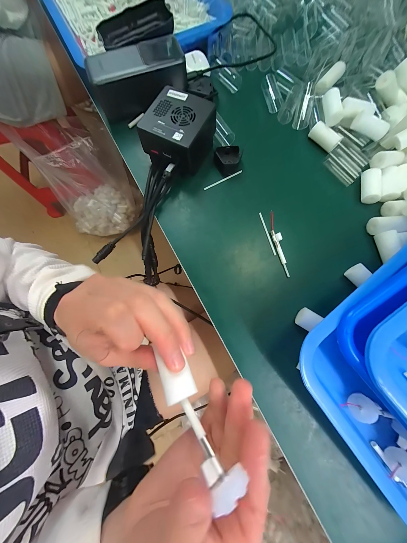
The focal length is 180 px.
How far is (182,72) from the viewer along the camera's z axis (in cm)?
26.5

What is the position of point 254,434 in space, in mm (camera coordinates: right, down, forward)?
(25, 82, 92)

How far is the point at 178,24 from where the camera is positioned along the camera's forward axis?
31.7 cm

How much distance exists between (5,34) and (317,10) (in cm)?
75.3

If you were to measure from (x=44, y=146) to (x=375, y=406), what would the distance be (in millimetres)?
1086

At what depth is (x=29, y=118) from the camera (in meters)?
0.579

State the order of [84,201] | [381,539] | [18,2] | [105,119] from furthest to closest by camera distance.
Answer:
[84,201]
[18,2]
[105,119]
[381,539]

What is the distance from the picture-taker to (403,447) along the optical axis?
6.38 inches

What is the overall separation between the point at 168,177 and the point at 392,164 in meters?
0.292

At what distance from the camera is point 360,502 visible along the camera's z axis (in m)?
0.173

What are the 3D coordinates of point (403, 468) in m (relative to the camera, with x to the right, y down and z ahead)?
(0.170, 0.167, 0.157)

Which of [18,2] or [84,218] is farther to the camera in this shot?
[84,218]

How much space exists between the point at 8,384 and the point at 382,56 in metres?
0.635

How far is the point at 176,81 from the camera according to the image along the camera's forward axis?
0.870 feet

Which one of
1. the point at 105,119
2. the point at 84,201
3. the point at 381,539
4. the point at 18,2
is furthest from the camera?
the point at 84,201

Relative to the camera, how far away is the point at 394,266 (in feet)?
0.547

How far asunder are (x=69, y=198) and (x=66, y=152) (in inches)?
9.58

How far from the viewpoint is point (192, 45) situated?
0.313 m

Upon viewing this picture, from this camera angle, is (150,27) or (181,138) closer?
(181,138)

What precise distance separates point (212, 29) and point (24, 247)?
0.450 meters

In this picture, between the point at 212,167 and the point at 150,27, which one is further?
the point at 150,27

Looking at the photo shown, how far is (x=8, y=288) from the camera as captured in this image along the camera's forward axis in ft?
0.717

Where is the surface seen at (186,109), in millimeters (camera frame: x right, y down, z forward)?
(-21, -195, 222)
